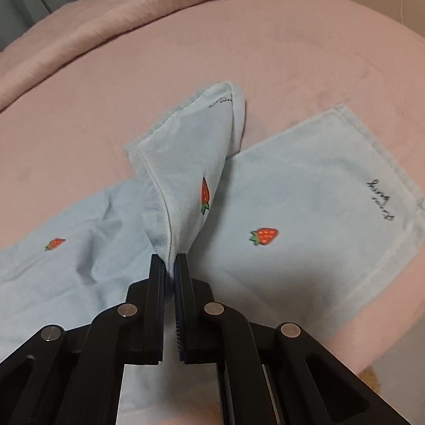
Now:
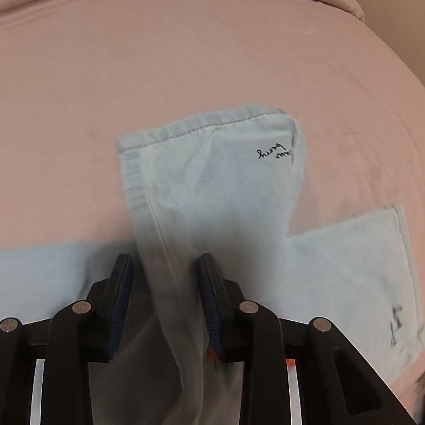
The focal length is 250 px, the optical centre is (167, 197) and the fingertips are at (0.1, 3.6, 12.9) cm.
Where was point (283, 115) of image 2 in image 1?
[220, 83]
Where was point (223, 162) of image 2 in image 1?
[188, 127]
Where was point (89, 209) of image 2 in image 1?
[114, 181]
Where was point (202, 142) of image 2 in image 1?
[172, 123]
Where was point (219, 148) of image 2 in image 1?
[184, 121]
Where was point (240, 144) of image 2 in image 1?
[198, 113]
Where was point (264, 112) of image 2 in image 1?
[206, 88]
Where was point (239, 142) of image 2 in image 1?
[196, 111]
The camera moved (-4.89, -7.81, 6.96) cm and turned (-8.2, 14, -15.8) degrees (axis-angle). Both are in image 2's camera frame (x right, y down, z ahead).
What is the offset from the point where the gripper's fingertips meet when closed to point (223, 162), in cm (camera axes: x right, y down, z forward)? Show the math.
Same point in image 1: (188, 127)
Lens distortion: small
Without the rotation = (188, 127) rotated by (8.2, -14, 15.8) degrees = (151, 87)
Parallax in y = 87 - 162 = -75 px
Pixels from centre = 87 - 197 = -110 px
Depth = (focal length * move down - pixels from centre * move ahead) / parallax = (250 * (-7.81) - (-110) * 6.96) / (-75) = (-1952.5 - (-765.6)) / (-75) = -1186.9 / (-75) = 15.8 cm
Right of the camera = (x - centre x) * depth / focal length = (223 - 167) * 15.8 / 250 = 3.5 cm
Down from the camera = (y - centre y) * depth / focal length = (162 - 197) * 15.8 / 250 = -2.2 cm
Offset = (right, down, depth) - fingertips = (3.5, -2.2, 15.8) - (0.1, 3.6, 12.9) = (3.4, -5.8, 2.9) cm
Would closing now pinch that exact spot? no
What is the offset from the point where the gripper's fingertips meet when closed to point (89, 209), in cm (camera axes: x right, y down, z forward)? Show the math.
Same point in image 1: (114, 181)
Lens distortion: small
Without the rotation = (114, 181) rotated by (8.2, -14, 15.8) degrees = (56, 117)
Parallax in y = 117 - 209 = -92 px
Pixels from centre = 117 - 197 = -80 px
Depth = (focal length * move down - pixels from centre * move ahead) / parallax = (250 * (-7.81) - (-80) * 6.96) / (-92) = (-1952.5 - (-556.8)) / (-92) = -1395.7 / (-92) = 15.2 cm
Right of the camera: about -4.9 cm
Down from the camera: about 0.8 cm
Offset = (right, down, depth) - fingertips = (-4.9, 0.8, 15.2) - (0.1, 3.6, 12.9) = (-5.0, -2.8, 2.3) cm
Would closing now pinch that exact spot? no
